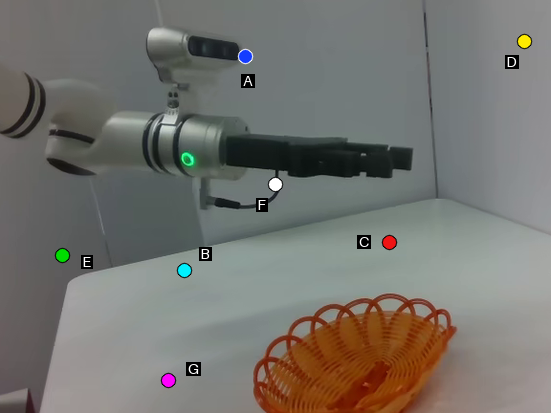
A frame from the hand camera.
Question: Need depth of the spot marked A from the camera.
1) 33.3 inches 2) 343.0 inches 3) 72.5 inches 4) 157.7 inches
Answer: 1) 33.3 inches

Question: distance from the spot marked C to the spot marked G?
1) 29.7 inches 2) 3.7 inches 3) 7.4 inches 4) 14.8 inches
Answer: 4) 14.8 inches

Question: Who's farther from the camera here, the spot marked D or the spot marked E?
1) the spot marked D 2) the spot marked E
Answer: 2) the spot marked E

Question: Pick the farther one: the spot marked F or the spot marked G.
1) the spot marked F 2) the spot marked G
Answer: 1) the spot marked F

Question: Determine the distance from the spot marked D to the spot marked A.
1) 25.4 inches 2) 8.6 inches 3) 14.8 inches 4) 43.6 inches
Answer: 3) 14.8 inches

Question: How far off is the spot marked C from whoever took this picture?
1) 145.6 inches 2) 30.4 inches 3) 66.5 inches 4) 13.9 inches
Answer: 2) 30.4 inches

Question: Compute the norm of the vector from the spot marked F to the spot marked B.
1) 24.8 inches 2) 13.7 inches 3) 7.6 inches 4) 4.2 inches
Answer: 3) 7.6 inches

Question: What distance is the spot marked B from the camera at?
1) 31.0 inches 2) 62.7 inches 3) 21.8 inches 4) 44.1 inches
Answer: 1) 31.0 inches

